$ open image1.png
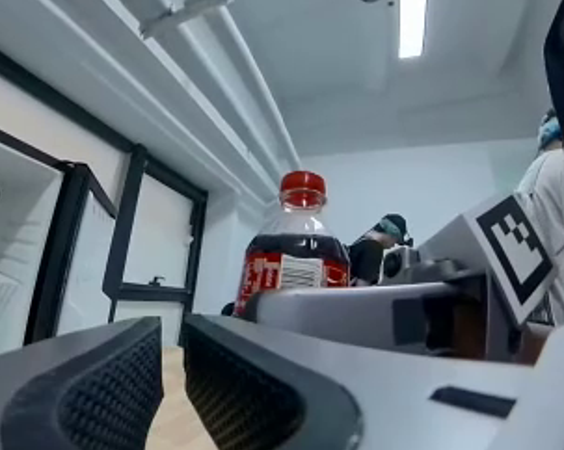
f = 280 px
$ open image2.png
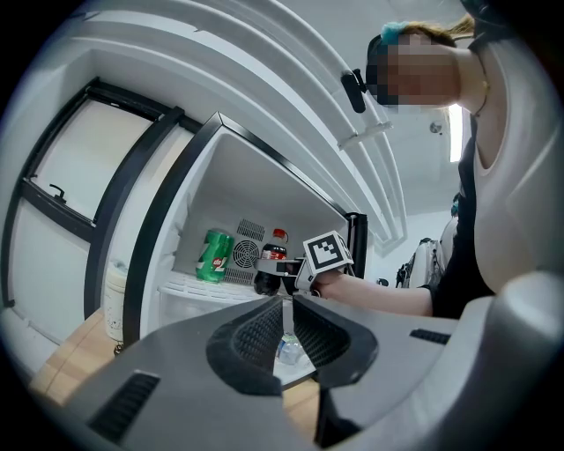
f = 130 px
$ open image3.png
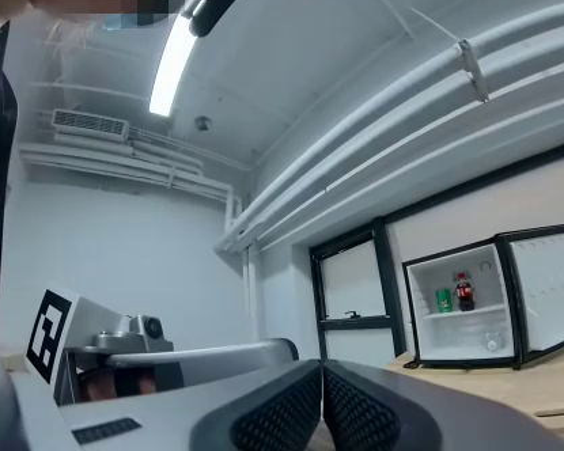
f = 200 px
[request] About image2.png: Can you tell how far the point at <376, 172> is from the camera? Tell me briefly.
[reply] 1.10m from the camera.
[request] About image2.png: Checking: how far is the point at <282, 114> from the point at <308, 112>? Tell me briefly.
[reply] Straight line: 0.19m.
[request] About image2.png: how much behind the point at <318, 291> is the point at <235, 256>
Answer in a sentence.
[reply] The point at <235, 256> is farther by 0.13m.
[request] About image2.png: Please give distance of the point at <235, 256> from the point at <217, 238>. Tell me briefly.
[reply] Approximately 0.10m.
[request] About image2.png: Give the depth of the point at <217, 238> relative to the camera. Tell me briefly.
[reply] 0.27m from the camera.
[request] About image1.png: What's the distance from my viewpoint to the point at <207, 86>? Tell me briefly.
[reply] 1.32m or so.
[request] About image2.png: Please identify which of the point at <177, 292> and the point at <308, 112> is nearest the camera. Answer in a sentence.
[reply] The point at <177, 292> sits closer.
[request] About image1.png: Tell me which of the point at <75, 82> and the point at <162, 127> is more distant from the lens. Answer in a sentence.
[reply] It's the point at <162, 127>.
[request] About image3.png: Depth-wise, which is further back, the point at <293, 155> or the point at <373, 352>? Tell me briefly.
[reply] Looks like the point at <293, 155>.
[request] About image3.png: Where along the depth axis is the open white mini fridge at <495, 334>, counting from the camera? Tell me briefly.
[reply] Roughly 0.43m from the viewpoint.
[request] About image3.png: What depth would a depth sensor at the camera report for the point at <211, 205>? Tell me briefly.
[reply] About 3.04m.
